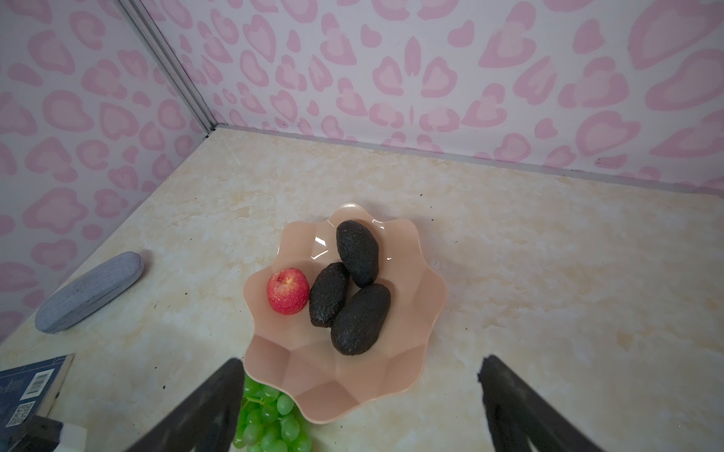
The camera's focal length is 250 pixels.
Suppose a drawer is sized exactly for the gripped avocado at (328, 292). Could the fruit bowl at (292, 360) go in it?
no
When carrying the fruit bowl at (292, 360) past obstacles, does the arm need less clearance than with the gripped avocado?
no
